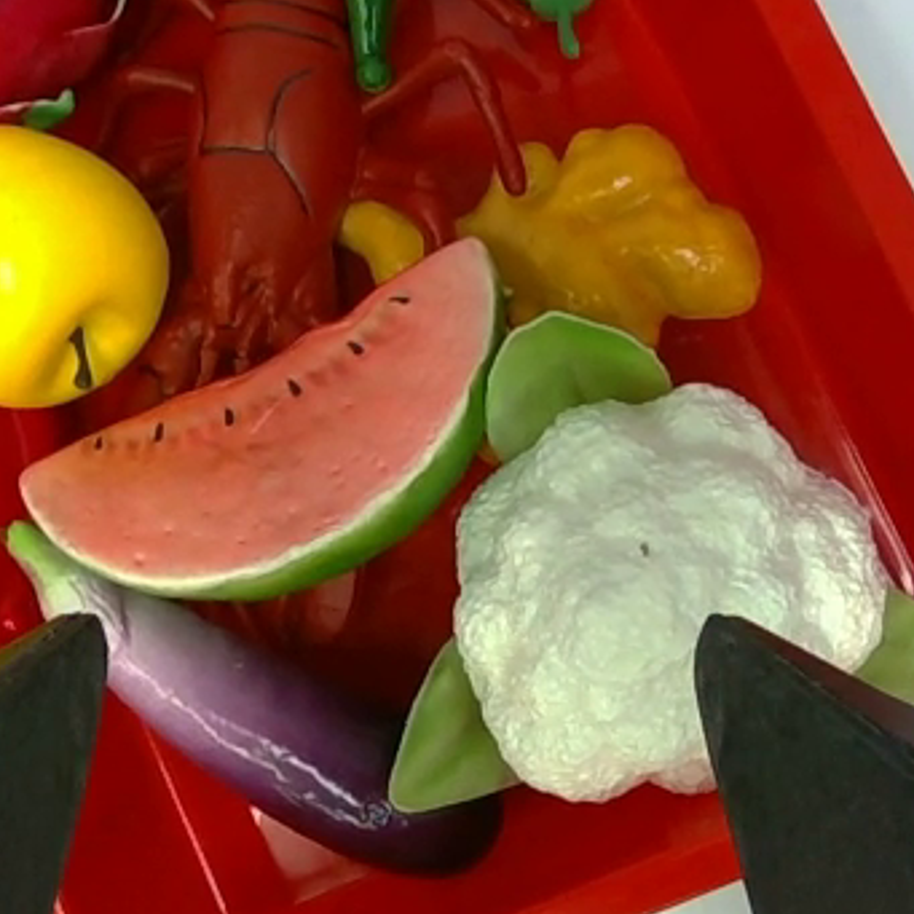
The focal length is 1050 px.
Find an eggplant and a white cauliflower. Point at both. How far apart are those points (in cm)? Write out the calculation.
Eggplant: pixel (298, 746), depth ≈ 30.3 cm
White cauliflower: pixel (668, 513), depth ≈ 25.8 cm
Gap in the image plane ≈ 11.7 cm
Depth gap = 30.3 - 25.8 = 4.5 cm
Distance = sqrt(gap in the image plane^2 + depth gap^2) = sqrt(11.7^2 + 4.5^2) = 12.5 cm
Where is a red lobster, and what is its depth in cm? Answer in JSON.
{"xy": [274, 156], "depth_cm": 30.4}
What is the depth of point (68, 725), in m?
0.135
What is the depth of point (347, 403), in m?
0.286
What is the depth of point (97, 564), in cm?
28.8
